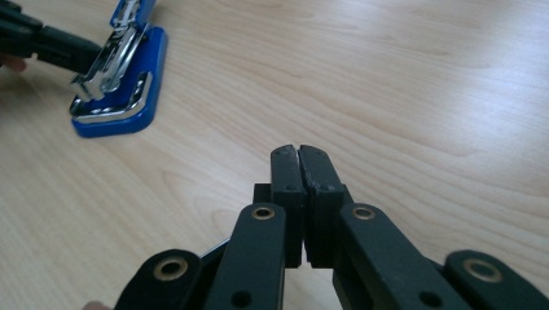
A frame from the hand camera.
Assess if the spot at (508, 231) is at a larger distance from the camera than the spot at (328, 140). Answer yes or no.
no
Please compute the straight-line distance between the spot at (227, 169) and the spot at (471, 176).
14.6 centimeters
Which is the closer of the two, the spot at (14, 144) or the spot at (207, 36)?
the spot at (14, 144)
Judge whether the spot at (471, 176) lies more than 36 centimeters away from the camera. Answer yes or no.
no
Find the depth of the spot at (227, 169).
17.7 centimeters
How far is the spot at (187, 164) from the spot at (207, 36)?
15.9 centimeters
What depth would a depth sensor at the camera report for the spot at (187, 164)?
18.2 centimeters
